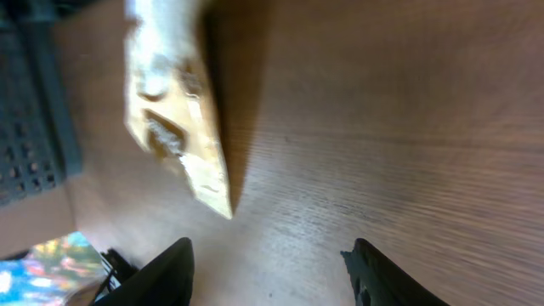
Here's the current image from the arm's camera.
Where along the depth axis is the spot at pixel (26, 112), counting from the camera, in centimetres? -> 48.8 centimetres
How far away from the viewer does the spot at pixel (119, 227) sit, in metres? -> 0.468 metres
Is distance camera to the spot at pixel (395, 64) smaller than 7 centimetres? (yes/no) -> no
